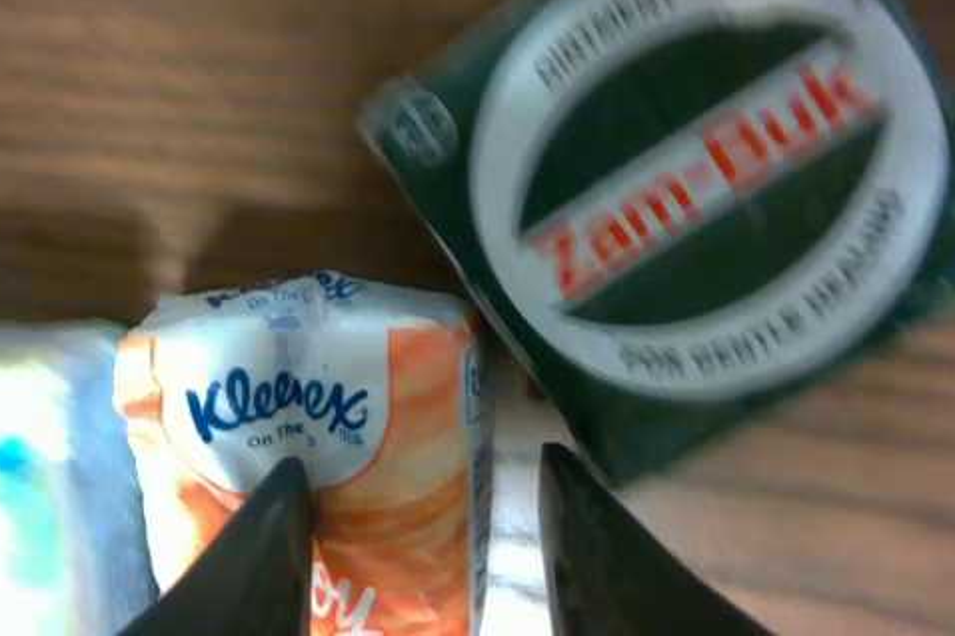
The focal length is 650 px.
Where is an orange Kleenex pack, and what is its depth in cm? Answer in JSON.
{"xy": [308, 447], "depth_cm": 9.2}
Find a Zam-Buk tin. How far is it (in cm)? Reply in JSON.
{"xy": [716, 197], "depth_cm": 8.0}
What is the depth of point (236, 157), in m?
0.11
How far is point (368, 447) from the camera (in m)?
0.09
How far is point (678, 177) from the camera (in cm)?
8.0
